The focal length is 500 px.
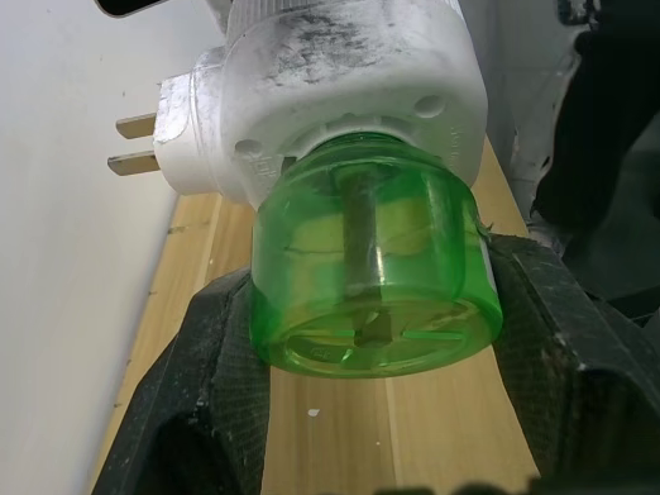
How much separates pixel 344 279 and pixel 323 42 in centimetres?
4.2

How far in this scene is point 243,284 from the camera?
0.09m

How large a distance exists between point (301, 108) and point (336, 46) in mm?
12

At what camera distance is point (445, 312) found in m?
0.07

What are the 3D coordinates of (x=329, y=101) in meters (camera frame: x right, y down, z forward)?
(0.000, -0.025, 0.083)

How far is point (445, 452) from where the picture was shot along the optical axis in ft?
0.77

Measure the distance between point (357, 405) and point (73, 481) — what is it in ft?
0.55

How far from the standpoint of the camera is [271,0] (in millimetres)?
92

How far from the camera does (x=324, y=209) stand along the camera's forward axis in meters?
0.08

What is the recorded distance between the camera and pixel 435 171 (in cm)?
8.1

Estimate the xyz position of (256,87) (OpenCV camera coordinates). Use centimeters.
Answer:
(-1.3, -2.8, 8.6)

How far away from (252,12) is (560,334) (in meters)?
0.08

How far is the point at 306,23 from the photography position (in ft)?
0.28

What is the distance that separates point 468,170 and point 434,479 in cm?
17.2

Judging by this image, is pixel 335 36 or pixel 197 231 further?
pixel 197 231

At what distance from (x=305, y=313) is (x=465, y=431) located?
0.642ft

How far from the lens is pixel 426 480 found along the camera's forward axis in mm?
227

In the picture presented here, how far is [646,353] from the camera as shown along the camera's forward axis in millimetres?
63

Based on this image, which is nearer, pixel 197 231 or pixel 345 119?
pixel 345 119

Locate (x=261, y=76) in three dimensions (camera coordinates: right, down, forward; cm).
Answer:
(-1.2, -3.0, 8.6)

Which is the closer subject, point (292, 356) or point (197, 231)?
point (292, 356)
